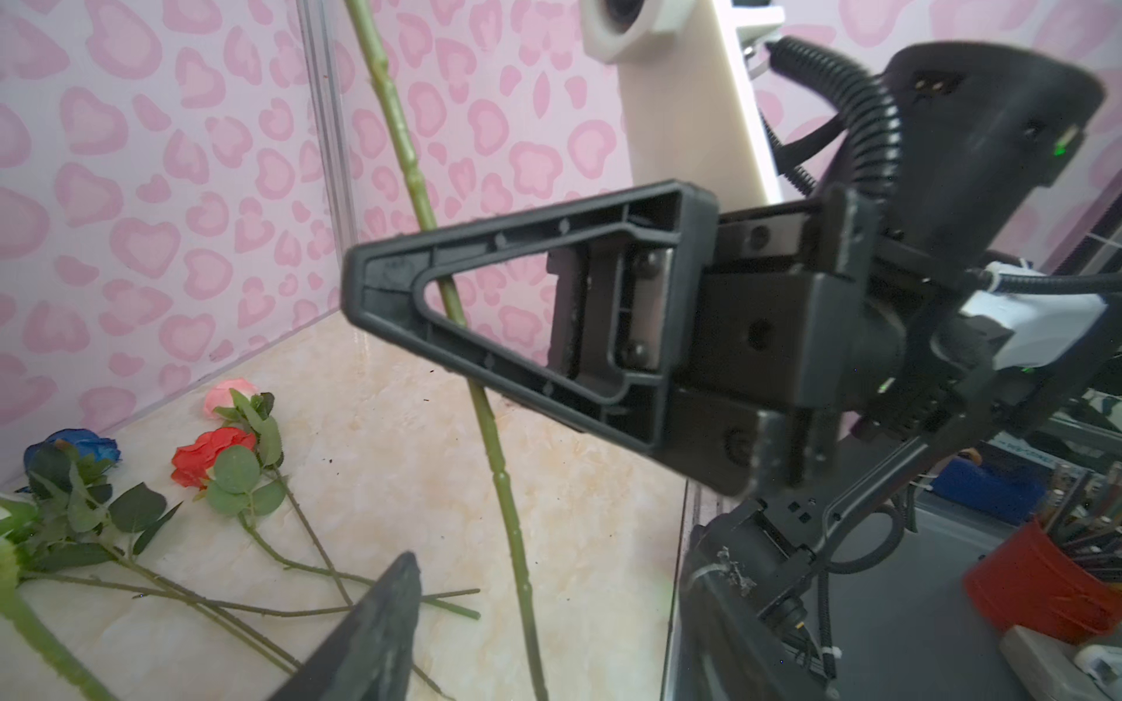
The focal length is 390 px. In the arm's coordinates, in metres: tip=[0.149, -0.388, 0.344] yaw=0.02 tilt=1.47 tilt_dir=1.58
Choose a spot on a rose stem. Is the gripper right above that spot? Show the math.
Rose stem: at (465, 611)
Going straight down, the gripper lands: below the image
Offset right in the image ≈ -0.034 m
Offset up in the image ≈ 0.149 m
Image right, in the arm's axes = (cos(yaw), sin(yaw)) = (cos(0.02), sin(0.02)) = (1.000, 0.020)
Image up, in the arm's axes = (-sin(yaw), cos(yaw)) = (-0.020, 1.000)
Move = offset right · image right + offset up · image up = -0.034 · (1.000, 0.020) + 0.149 · (-0.020, 1.000) = (-0.037, 0.148) m
New position = tip + move = (0.149, -0.388) + (-0.037, 0.148) = (0.112, -0.240) m
Length of the move = √((-0.037)² + 0.148²) = 0.153 m
Lined up (within 0.02 m)? 0.153 ≥ 0.02, so no
